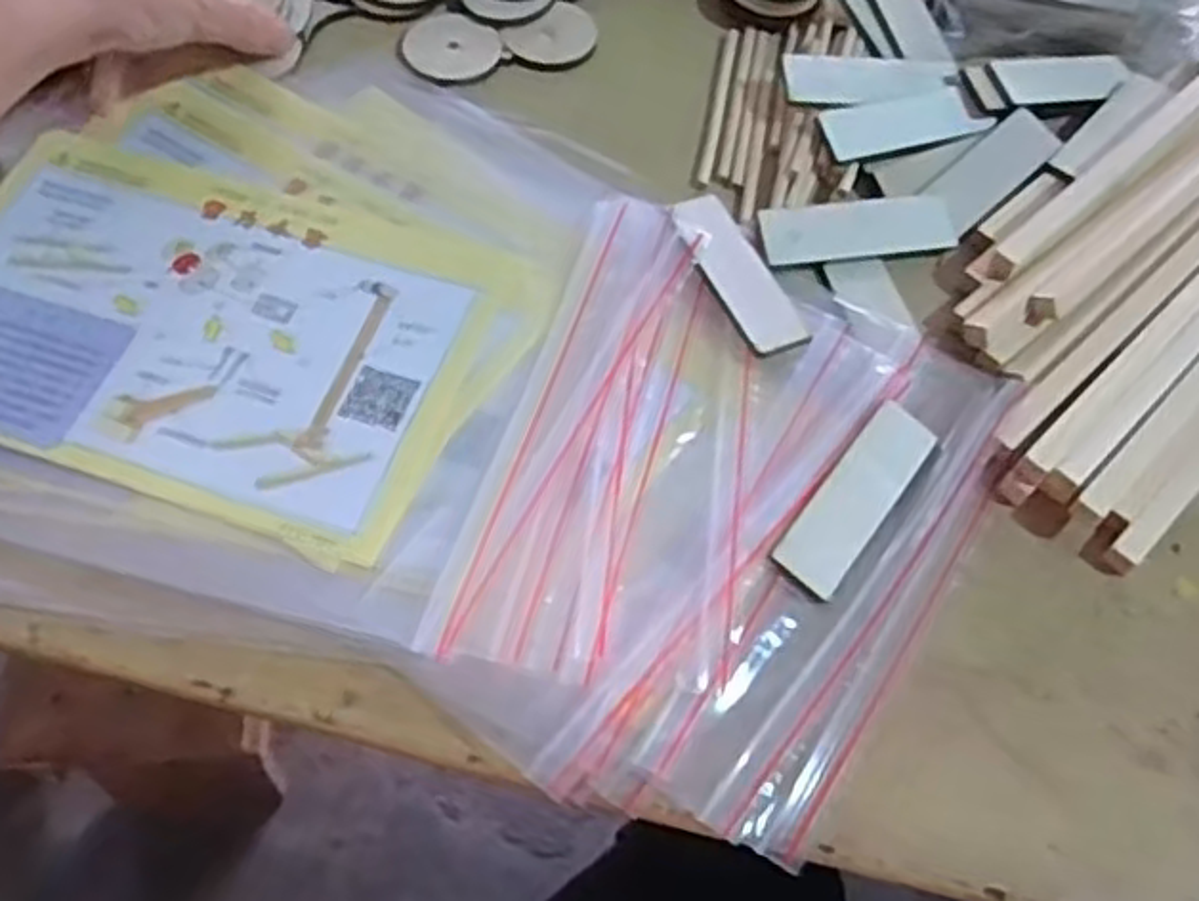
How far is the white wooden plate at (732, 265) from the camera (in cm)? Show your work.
Edge pixels: (688, 199), (787, 348)
Physical size ~ 6.9 cm
Apparent size = sqrt((787 - 688)**2 + (348 - 199)**2) = 179 px
Focal length ~ 1110 px
Depth = focal length * physical size / apparent size = 1110 * 6.9 / 179 = 42.8 cm
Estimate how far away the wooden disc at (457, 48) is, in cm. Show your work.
Edge pixels: (398, 48), (503, 48)
Physical size ~ 4.7 cm
Apparent size = 503 - 398 = 105 px
Depth = focal length * physical size / apparent size = 1110 * 4.7 / 105 = 49.7 cm
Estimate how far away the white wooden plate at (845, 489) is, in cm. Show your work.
Edge pixels: (915, 417), (796, 582)
Physical size ~ 7.0 cm
Apparent size = sqrt((915 - 796)**2 + (582 - 417)**2) = 203 px
Depth = focal length * physical size / apparent size = 1110 * 7.0 / 203 = 38.3 cm
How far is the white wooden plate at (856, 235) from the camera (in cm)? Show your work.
Edge pixels: (759, 239), (951, 219)
Physical size ~ 7.7 cm
Apparent size = sqrt((951 - 759)**2 + (239 - 219)**2) = 193 px
Depth = focal length * physical size / apparent size = 1110 * 7.7 / 193 = 44.3 cm
